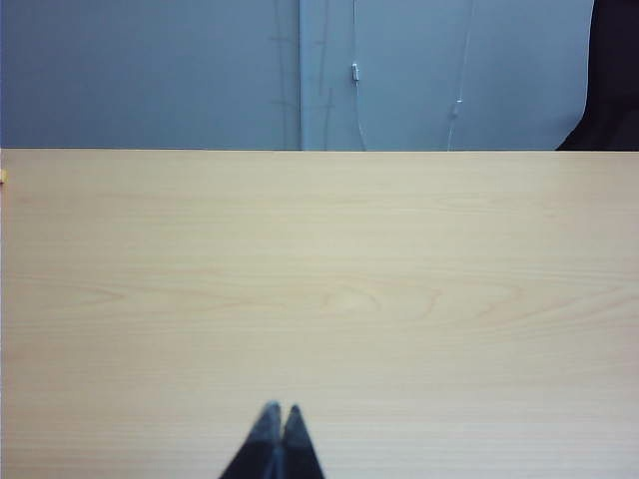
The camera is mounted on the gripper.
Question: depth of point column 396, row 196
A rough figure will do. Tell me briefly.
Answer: Somewhere near 59 centimetres.

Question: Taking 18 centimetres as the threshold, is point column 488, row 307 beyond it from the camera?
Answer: Yep

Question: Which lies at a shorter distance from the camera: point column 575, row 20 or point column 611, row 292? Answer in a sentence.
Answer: Point column 611, row 292 sits closer.

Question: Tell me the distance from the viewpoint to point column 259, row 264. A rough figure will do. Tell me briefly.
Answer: 44 centimetres, roughly.

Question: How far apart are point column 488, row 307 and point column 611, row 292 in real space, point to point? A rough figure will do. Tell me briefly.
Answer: Around 12 centimetres.

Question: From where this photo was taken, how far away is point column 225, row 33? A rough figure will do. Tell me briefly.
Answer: About 192 centimetres from the camera.

